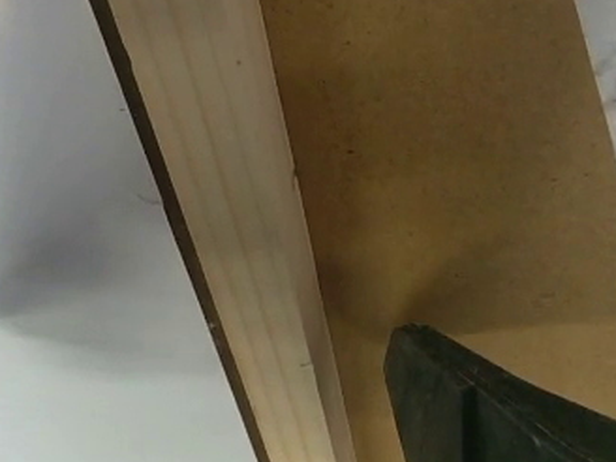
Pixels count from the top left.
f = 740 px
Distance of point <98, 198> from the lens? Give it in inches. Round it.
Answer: 5 inches
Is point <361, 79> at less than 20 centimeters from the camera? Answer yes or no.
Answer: yes
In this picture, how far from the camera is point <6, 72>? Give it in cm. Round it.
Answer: 12 centimeters
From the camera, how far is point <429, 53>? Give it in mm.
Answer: 118 millimeters
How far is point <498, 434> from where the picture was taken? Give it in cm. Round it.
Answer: 10 centimeters
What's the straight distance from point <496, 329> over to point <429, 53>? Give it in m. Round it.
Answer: 0.06 meters
